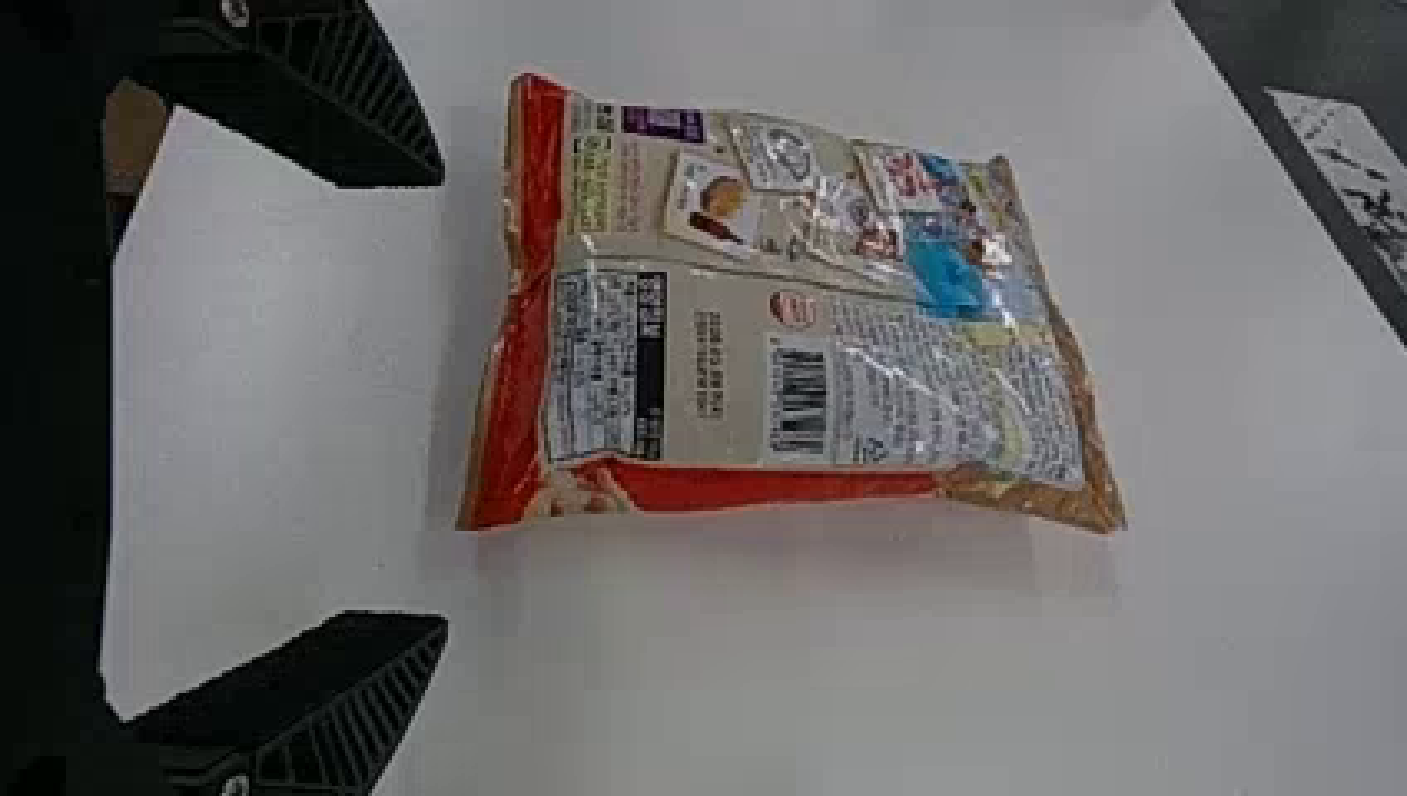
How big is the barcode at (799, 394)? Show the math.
Real size ~ 3.2 cm
Edge pixels: (797, 455), (801, 349)
Size in pixels = sqrt((801 - 797)**2 + (455 - 349)**2) = 106 px
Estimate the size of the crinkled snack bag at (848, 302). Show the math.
Real size ~ 19.6 cm
Edge pixels: (510, 301), (1054, 304)
Size in pixels = sqrt((1054 - 510)**2 + (304 - 301)**2) = 544 px
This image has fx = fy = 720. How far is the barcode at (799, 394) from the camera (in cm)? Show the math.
Depth = focal length * real size / size in pixels = 720 * 3.2 / 106 = 21.7 cm
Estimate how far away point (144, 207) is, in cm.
24.3
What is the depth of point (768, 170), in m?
0.256
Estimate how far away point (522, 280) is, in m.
0.237
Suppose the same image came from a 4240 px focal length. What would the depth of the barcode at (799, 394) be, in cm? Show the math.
Depth = focal length * real size / size in pixels = 4240 * 3.2 / 106 = 128.0 cm
